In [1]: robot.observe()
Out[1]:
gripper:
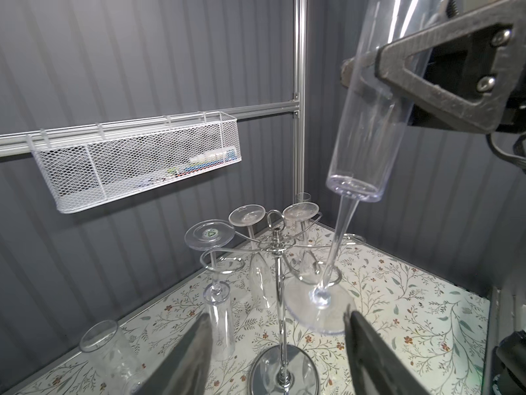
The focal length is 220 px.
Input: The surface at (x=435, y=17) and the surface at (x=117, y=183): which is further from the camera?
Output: The surface at (x=117, y=183).
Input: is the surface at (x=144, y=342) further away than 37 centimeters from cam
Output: Yes.
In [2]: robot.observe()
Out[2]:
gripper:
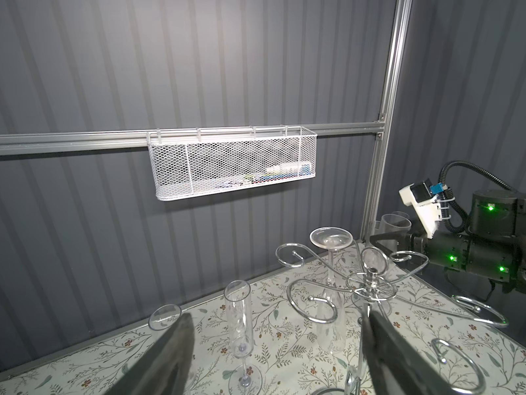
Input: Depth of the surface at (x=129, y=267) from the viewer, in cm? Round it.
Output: About 60 centimeters.
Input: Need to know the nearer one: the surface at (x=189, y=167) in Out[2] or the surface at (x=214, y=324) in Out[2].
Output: The surface at (x=189, y=167) in Out[2].
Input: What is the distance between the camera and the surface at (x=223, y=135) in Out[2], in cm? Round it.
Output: About 57 centimeters.
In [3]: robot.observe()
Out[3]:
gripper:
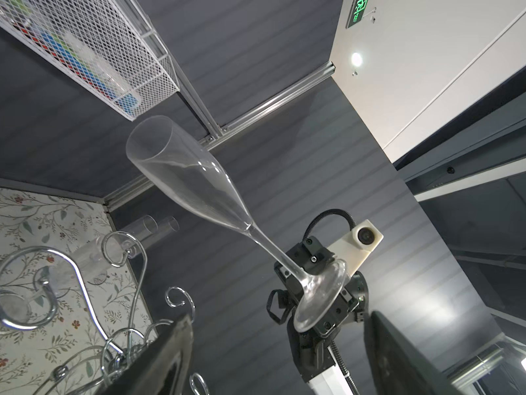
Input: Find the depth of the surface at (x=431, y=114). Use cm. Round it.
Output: About 187 centimeters.
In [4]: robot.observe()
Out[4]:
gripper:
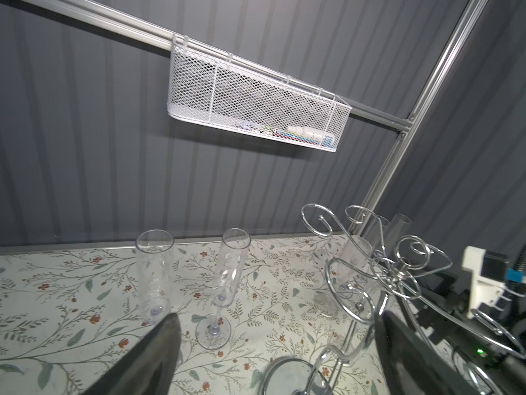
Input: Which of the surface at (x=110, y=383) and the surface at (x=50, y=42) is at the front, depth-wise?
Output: The surface at (x=110, y=383).
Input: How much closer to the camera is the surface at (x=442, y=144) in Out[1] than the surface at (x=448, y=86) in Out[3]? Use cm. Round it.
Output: 102 centimeters.
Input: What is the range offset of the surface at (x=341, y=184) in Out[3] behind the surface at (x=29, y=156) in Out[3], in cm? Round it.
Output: About 21 centimeters.
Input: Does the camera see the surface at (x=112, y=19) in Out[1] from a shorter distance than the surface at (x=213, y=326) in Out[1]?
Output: No.
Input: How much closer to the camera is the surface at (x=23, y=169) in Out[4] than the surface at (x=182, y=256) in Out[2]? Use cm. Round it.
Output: 18 centimeters.
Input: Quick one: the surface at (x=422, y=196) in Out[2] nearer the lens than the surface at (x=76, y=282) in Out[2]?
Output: Yes.
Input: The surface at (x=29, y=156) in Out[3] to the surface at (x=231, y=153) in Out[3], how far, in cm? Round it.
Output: About 51 centimeters.
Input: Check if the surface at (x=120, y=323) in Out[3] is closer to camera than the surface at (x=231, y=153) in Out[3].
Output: Yes.
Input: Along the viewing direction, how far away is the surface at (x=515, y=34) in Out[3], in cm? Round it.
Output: About 115 centimeters.
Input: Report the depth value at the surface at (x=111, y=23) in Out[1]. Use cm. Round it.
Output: About 47 centimeters.
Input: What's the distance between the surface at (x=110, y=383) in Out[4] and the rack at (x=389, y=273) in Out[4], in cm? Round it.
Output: About 26 centimeters.
